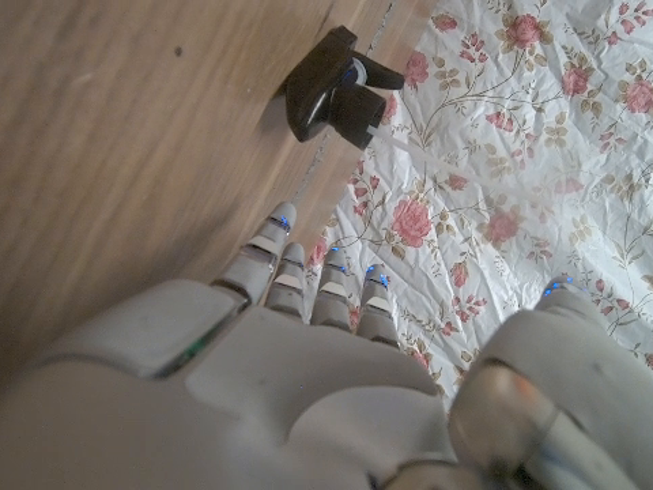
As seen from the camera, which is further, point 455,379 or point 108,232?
point 455,379

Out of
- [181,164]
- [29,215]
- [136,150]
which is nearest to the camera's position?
[29,215]

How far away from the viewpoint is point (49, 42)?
8.2 centimetres

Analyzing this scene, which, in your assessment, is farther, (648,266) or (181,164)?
(648,266)

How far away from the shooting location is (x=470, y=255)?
1.767ft

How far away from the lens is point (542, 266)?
51.9cm

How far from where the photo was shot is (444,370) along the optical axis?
538 millimetres

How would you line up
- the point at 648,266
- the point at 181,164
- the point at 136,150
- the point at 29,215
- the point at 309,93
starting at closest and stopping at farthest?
1. the point at 29,215
2. the point at 136,150
3. the point at 181,164
4. the point at 309,93
5. the point at 648,266

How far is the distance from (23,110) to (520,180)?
0.618 m

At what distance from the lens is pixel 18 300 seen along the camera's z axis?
0.105 m

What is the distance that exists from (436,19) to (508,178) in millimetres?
308

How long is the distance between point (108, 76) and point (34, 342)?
0.085m

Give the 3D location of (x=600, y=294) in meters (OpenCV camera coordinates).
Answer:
(0.518, 0.086, 0.499)

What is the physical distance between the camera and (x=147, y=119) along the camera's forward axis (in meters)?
0.115

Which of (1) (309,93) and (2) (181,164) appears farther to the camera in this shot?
(1) (309,93)

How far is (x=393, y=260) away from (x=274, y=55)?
0.437m

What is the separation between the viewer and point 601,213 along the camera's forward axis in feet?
1.643

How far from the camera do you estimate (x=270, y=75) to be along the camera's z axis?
169 millimetres

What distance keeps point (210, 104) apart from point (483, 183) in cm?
52.4

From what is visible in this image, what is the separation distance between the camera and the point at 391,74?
0.200 m

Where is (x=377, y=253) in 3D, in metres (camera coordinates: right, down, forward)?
(0.098, 0.016, 0.560)

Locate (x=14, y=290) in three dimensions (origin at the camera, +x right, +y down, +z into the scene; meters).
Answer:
(-0.088, 0.012, 0.103)
